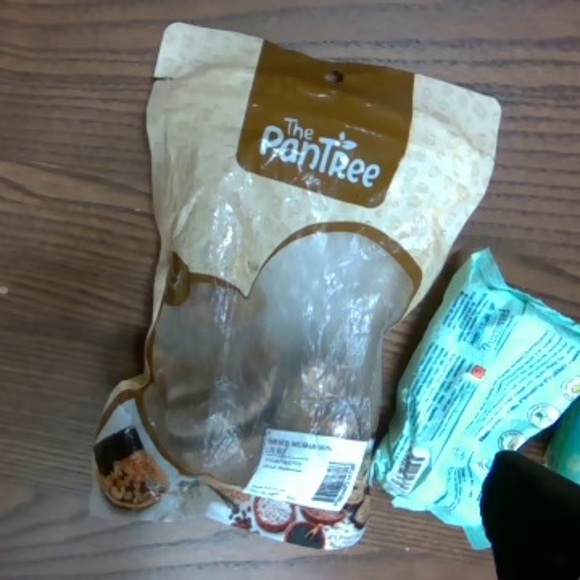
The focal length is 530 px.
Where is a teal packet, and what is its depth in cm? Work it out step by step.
Position in the image: (506, 360)
Edges: (405, 508), (544, 304)
Size in the image = sqrt((544 - 405)^2 + (508 - 304)^2) = 247 px
Physical size: about 11.4 cm
Distance from the camera = focal length * physical size / size in the image = 530 * 11.4 / 247 = 24.5 cm
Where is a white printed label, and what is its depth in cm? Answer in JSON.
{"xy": [310, 464], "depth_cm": 22.9}
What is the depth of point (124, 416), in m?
0.23
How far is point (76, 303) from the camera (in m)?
0.25
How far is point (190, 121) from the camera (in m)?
0.22
